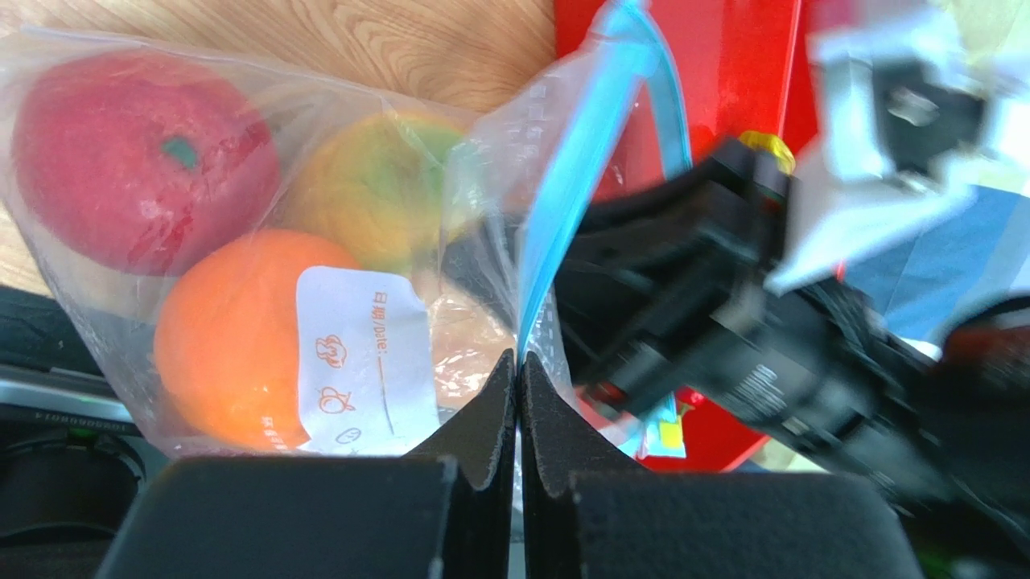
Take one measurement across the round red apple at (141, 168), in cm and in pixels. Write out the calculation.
Physical size ≈ 8.9 cm
Edge pixels: (107, 265), (181, 58)
Apparent size = sqrt((181 - 107)^2 + (265 - 58)^2) = 220 px
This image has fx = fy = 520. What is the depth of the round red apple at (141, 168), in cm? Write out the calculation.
Depth = focal length * physical size / apparent size = 520 * 8.9 / 220 = 21.0 cm
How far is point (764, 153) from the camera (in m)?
0.178
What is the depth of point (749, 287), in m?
0.152
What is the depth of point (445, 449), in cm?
8.1
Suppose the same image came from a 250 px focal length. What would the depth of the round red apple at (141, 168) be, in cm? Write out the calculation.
Depth = focal length * physical size / apparent size = 250 * 8.9 / 220 = 10.1 cm
